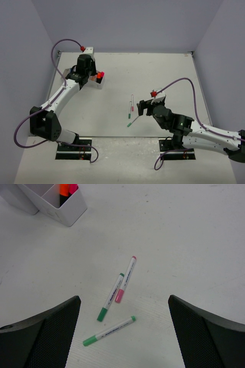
how far left-right is the white organiser near x=71, y=210 relative to the hand
Measure in cm.
15.4 left
how far sideways is the green-capped pen near x=109, y=330 from the tool tip
Measure in cm.
3.3 left
What's the camera's distance to the pink-capped pen near x=125, y=278, in cm? Just the number.
35.9
How far forward is the white organiser near x=71, y=210, measured from the fingertips along where the gripper points, in cm? Just the number.
33.6
Would a 5.2 centimetres advance of the TCP along its approach vector fall short of the green-capped pen near x=109, y=330? (yes/no)
No
